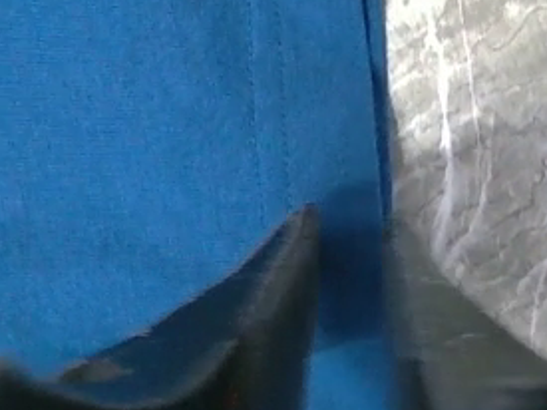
- Estimate the distance from the camera to the spot at pixel (325, 184). Answer in cm. Tell me briefly.
- Roughly 16.4 centimetres.
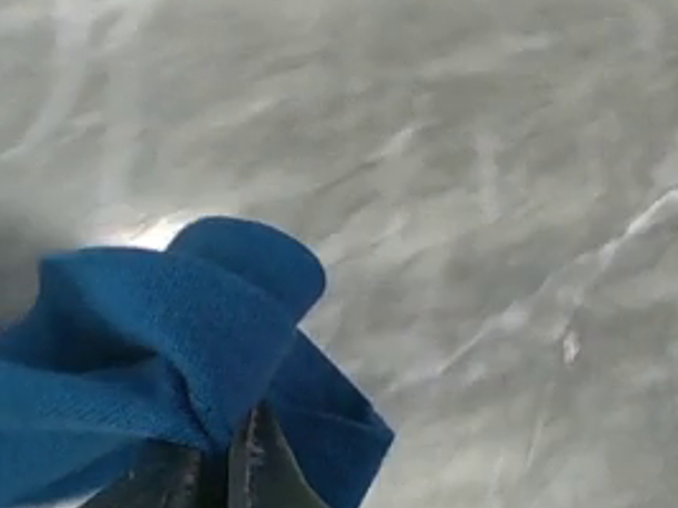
- Estimate the distance from the camera to the spot at pixel (646, 39). Answer in cm. Tell me briefly.
- Roughly 31.6 centimetres.
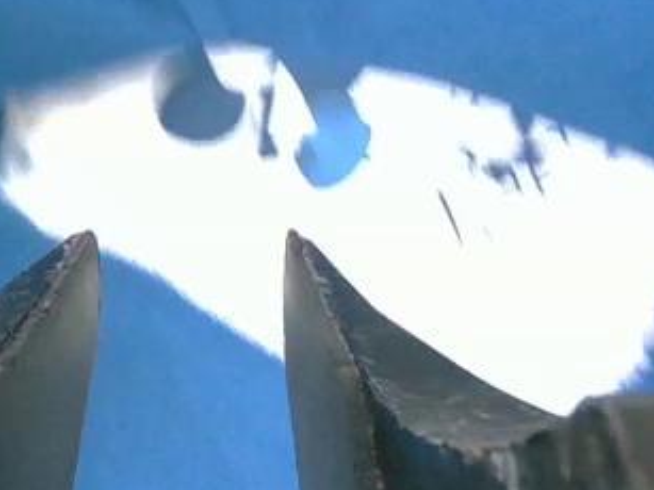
- Estimate the distance from the camera to the spot at pixel (254, 107). Answer in cm. Tell me briefly.
- Roughly 21.5 centimetres.
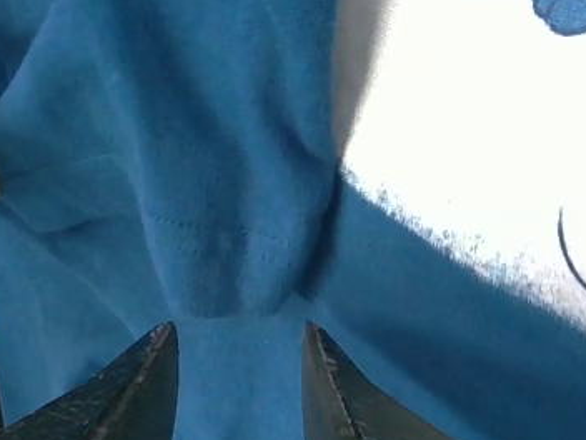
- Estimate the distance from the camera to the spot at pixel (248, 224). Answer in cm. Tell me briefly.
- Roughly 15.5 centimetres.
